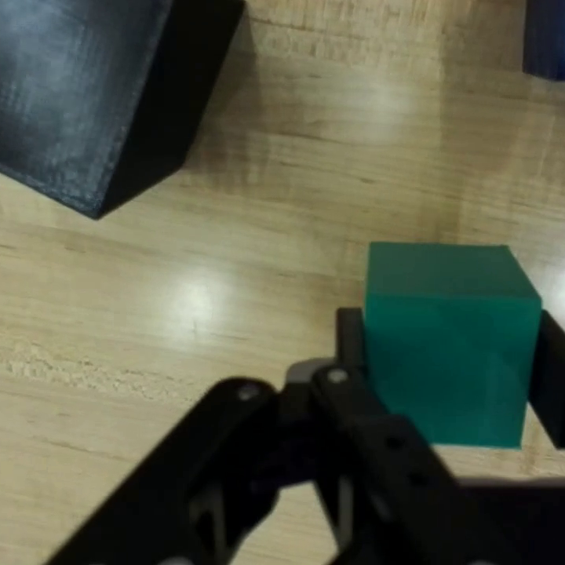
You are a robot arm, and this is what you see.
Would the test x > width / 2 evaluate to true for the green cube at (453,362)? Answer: Yes.
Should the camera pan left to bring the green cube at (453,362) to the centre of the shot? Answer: No.
